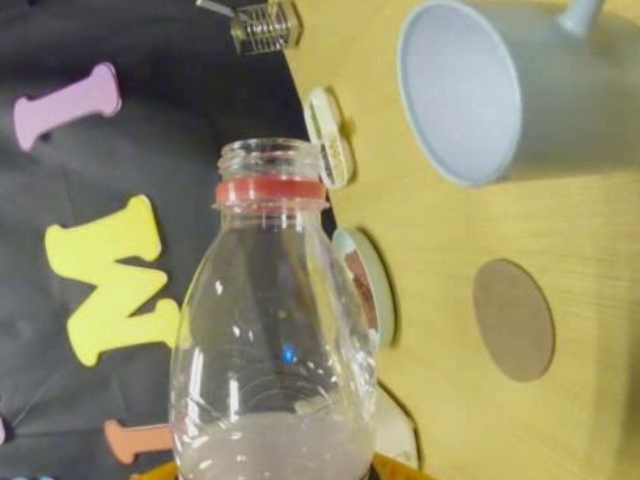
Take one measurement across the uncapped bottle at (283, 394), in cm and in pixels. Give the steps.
Real span ≈ 5.6 cm
Edges: (171, 392), (374, 396)
Span in pixels = √((374 - 171)² + (396 - 392)²) = 203 px
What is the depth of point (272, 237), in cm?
10.8
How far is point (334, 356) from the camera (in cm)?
10.5
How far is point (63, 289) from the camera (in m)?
0.820
